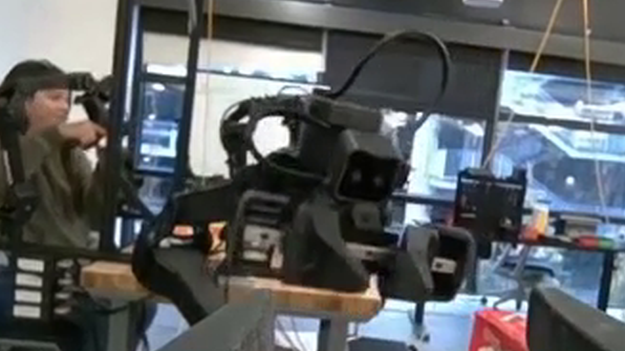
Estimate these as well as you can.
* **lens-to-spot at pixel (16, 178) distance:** 5.9 ft
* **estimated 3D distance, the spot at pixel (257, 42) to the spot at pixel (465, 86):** 4.5 ft
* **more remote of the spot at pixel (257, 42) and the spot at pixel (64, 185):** the spot at pixel (257, 42)
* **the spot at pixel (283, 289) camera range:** 1.4 ft
